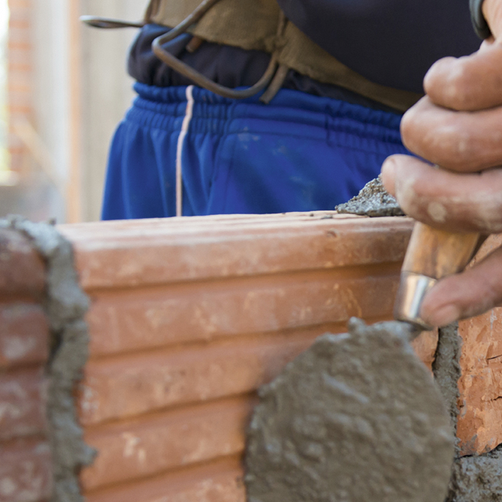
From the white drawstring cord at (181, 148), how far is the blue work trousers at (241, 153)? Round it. 8 cm
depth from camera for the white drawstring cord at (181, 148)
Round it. 143 cm
